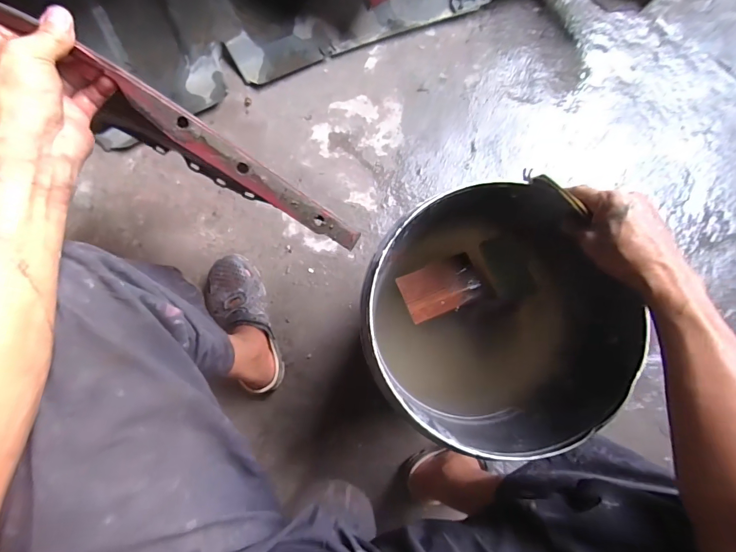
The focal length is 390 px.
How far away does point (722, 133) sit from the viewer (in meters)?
0.838

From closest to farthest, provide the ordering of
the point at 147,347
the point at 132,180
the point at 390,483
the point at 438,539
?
the point at 147,347 < the point at 438,539 < the point at 390,483 < the point at 132,180

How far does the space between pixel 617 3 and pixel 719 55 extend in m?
0.296

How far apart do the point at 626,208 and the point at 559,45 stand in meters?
0.716

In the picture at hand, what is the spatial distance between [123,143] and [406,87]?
2.047ft

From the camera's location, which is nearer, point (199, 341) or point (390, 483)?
point (199, 341)

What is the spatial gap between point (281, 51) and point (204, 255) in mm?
484

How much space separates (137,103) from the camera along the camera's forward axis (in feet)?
1.150

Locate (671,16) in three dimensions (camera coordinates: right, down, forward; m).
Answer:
(0.715, -0.611, 0.910)

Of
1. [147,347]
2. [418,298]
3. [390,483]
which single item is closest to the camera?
[147,347]

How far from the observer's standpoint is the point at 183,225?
0.809 metres

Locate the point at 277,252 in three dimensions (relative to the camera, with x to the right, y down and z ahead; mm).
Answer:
(-185, -48, 794)

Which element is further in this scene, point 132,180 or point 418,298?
point 132,180

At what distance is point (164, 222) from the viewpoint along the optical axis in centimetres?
81.1

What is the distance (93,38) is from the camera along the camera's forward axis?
2.725 ft

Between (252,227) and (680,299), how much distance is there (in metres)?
0.708

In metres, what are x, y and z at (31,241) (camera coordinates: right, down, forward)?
(-0.233, -0.024, 0.268)

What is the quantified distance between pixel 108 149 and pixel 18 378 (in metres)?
0.739

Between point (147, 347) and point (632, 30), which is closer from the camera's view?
point (147, 347)

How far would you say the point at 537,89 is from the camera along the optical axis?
2.851 feet

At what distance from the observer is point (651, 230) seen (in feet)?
1.248

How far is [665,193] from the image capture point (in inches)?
32.22

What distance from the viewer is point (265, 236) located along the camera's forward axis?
31.64 inches
